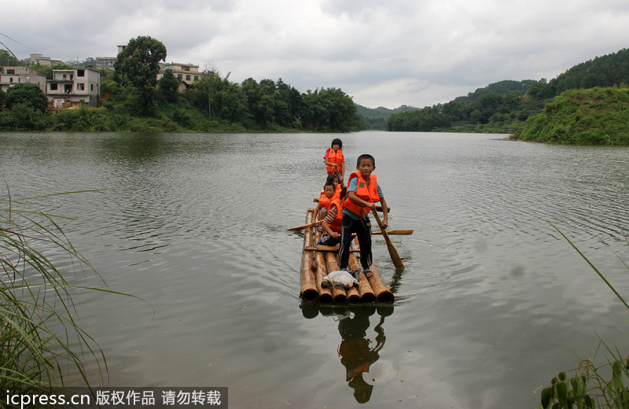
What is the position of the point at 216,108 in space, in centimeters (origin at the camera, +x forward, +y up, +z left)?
(7744, 1653, 1694)

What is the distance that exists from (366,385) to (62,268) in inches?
216

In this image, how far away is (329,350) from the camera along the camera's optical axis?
4.93 m

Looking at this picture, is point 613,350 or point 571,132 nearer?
point 613,350

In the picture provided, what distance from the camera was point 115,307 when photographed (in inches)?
230

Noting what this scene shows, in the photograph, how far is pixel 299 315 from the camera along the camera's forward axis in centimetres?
579

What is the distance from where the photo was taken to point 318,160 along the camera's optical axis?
28938 mm

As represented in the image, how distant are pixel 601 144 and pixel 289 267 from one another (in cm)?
4352

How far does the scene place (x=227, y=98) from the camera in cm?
7688

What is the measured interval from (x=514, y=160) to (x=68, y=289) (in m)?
26.8

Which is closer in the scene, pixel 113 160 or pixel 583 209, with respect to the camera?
pixel 583 209

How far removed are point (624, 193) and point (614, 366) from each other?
15160 millimetres

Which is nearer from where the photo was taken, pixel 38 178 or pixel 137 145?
pixel 38 178

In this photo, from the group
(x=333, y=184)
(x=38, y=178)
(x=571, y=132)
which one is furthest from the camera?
(x=571, y=132)

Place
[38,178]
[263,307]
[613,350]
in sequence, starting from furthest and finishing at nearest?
1. [38,178]
2. [263,307]
3. [613,350]

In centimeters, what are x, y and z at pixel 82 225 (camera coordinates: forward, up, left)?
(984, -46, 511)

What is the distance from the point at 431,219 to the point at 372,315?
20.8 ft

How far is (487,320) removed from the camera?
571cm

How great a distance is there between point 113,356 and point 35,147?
2843 cm

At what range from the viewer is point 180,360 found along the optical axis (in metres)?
4.60

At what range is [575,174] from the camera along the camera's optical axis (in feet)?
65.8

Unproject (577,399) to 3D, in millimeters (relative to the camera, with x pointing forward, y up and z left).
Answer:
(2418, -1052, -1421)

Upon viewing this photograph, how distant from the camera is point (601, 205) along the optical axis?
1292cm
